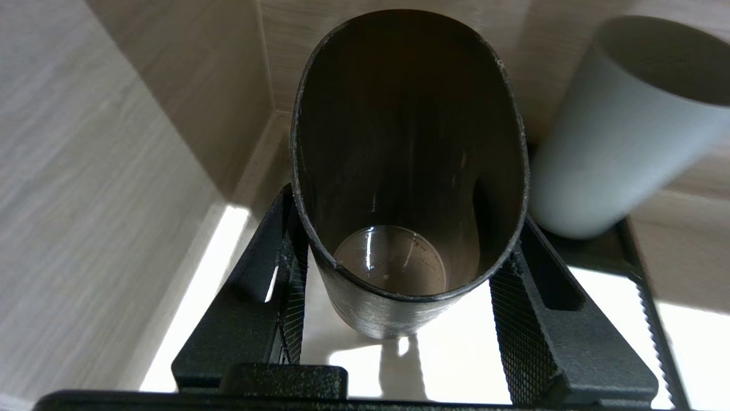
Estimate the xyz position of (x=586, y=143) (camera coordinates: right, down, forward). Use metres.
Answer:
(0.118, -0.035, 0.194)

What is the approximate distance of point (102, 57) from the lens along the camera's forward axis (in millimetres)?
130

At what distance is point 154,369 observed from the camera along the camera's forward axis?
0.192 meters

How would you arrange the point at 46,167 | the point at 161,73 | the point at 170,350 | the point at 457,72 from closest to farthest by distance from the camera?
1. the point at 457,72
2. the point at 46,167
3. the point at 161,73
4. the point at 170,350

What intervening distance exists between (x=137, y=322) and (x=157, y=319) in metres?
0.016

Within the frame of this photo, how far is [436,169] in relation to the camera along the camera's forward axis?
0.395ft

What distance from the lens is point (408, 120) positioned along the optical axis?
0.114 metres

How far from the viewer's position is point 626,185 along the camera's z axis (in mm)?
200

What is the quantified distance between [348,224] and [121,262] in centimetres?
10.0

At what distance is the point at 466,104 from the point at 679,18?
0.696 ft

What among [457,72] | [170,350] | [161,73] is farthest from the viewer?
[170,350]

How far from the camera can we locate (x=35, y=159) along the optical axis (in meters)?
0.112

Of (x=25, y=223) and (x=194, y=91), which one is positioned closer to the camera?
(x=25, y=223)

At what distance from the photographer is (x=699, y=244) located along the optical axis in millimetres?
296

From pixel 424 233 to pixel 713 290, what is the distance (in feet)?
0.912

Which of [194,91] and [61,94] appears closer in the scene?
[61,94]

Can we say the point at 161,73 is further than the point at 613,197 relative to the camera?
No

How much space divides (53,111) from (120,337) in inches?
3.92

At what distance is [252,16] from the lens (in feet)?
0.781

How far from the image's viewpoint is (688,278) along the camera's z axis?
27.9 cm

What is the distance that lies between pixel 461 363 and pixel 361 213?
10.1cm

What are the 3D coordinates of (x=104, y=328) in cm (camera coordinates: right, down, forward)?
(-10.9, 5.0, 15.1)

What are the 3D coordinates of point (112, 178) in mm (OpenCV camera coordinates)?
(-100, -12, 144)
